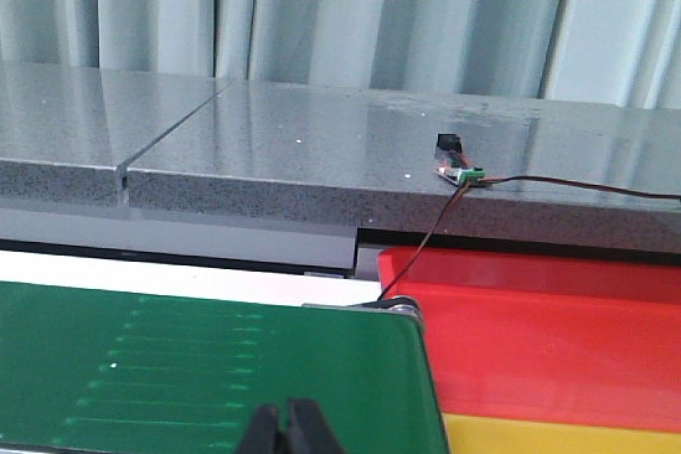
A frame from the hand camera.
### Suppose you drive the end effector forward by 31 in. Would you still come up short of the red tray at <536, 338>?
No

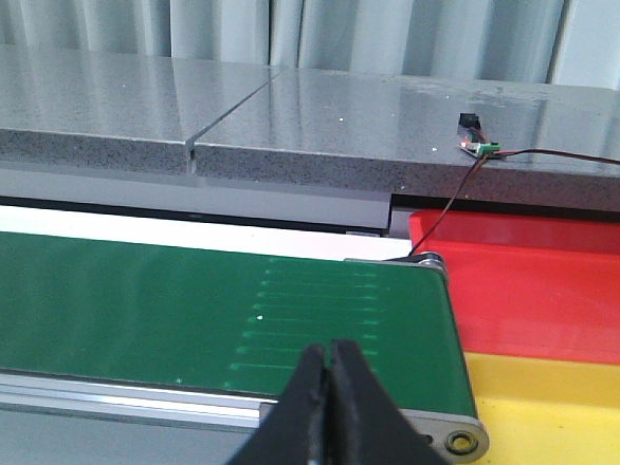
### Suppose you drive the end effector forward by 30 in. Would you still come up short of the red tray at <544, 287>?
No

